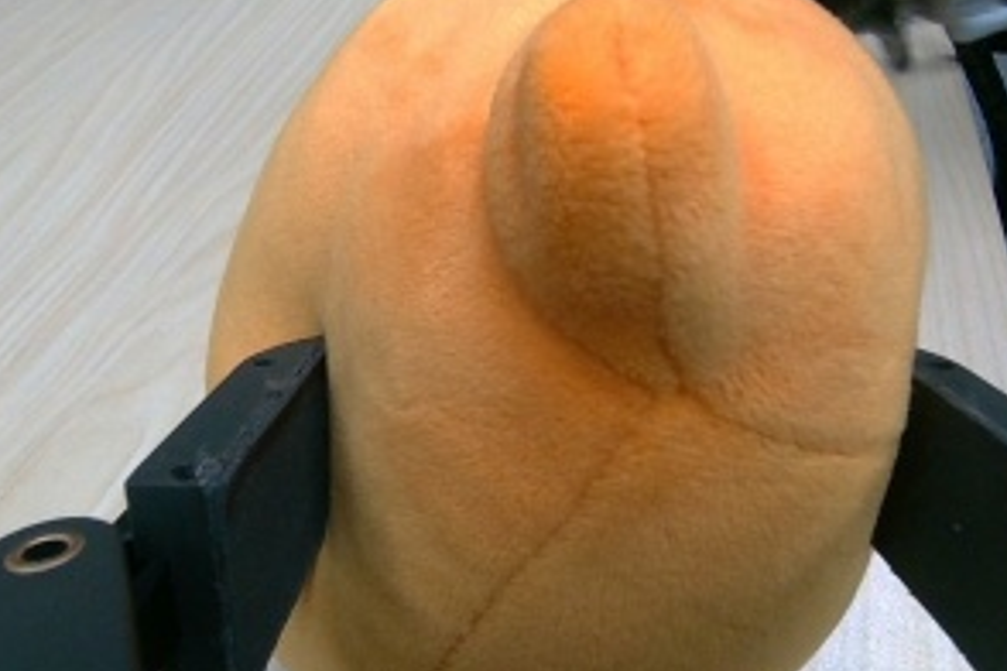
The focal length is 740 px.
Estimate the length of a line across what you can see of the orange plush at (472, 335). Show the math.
True span ≈ 8.5 cm
Endpoints: (214, 335), (912, 335)
Apparent span = 912 − 214 = 698 px
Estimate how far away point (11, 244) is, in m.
0.263
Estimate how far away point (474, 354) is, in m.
0.070
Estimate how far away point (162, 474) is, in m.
0.064
